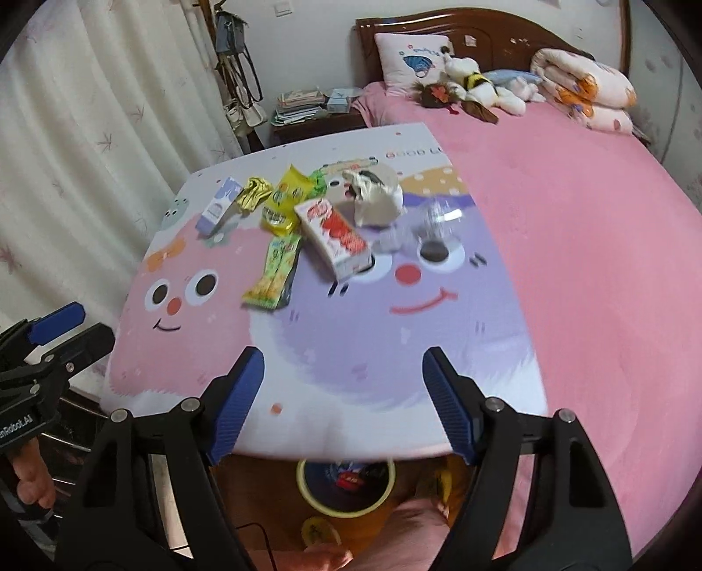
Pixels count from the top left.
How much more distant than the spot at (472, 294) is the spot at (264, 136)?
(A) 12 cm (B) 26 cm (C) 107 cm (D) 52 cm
C

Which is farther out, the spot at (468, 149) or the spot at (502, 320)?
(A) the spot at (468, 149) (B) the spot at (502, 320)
A

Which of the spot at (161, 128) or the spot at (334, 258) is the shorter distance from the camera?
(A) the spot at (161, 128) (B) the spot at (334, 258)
B

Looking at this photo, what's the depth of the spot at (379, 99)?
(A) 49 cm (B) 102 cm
B

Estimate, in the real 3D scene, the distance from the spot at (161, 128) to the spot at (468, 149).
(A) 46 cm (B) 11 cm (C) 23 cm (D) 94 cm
D

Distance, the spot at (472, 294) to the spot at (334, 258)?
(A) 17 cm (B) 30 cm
A

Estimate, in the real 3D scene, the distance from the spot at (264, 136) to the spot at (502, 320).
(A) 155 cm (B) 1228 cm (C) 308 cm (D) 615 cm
A

